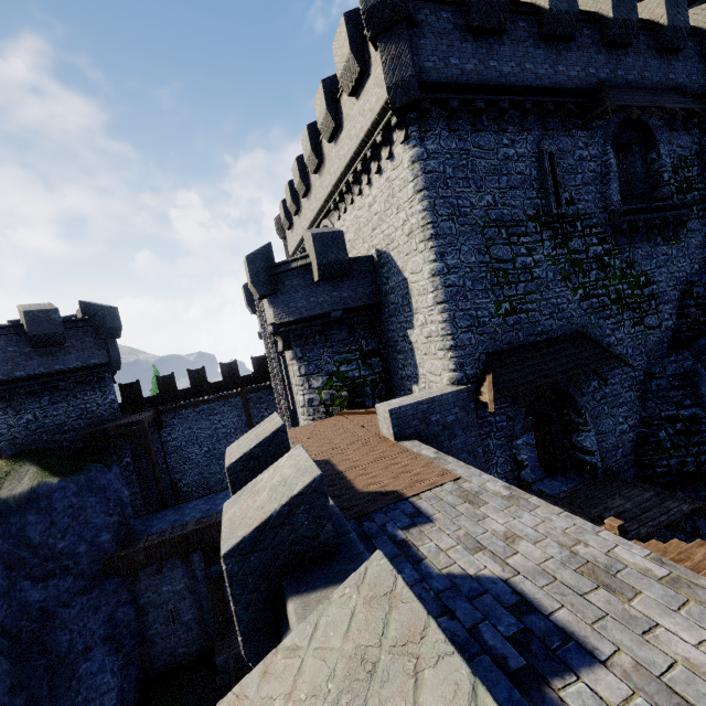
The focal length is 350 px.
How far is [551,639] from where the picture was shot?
370 centimetres

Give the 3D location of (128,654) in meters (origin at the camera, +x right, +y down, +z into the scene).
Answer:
(-9.37, 12.59, 14.73)

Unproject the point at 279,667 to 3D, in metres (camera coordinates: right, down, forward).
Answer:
(-0.43, 1.85, 2.07)

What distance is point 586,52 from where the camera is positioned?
1271 centimetres

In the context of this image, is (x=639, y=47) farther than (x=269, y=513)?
Yes

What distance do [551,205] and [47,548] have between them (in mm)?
23620

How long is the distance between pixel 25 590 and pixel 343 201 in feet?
68.2

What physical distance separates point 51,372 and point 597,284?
25.0 m

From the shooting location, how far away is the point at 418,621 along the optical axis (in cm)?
183

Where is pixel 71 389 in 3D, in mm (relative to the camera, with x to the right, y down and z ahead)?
(-14809, 1942, 18547)

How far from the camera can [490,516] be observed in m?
6.02

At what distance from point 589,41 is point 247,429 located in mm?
25070

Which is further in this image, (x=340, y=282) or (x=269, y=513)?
(x=340, y=282)

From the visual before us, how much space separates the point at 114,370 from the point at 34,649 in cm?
1216

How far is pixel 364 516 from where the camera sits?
22.3 feet

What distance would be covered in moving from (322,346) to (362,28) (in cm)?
1131

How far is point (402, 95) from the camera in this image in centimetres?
1052

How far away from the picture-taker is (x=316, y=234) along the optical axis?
1387 centimetres

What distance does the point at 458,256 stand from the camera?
11422mm

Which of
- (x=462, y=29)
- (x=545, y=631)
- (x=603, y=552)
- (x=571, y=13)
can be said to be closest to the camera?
(x=545, y=631)

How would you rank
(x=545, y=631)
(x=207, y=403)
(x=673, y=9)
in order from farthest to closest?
(x=207, y=403) > (x=673, y=9) > (x=545, y=631)

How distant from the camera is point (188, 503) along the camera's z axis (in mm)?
19125

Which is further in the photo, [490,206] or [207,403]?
[207,403]
